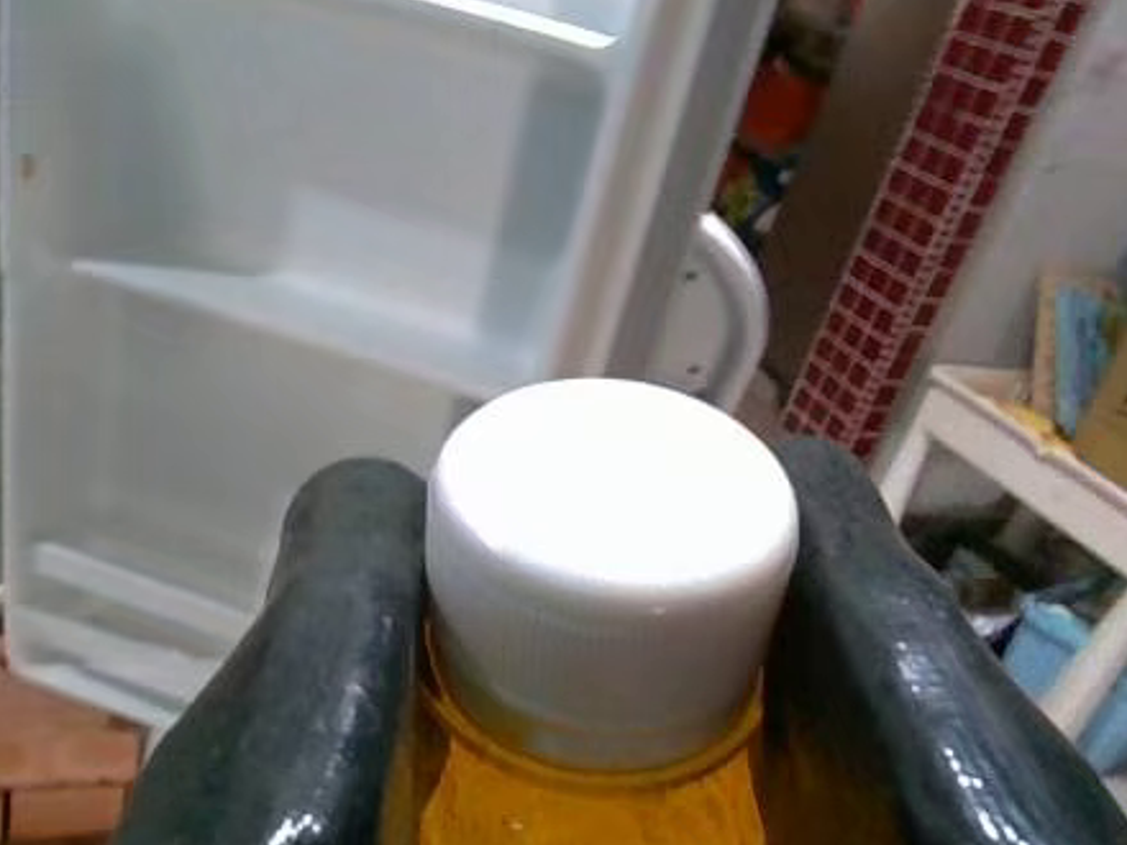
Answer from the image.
Query: how wide the white cap seen at (613, 526) is (mm)? Answer in JSON.
Result: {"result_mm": 27}
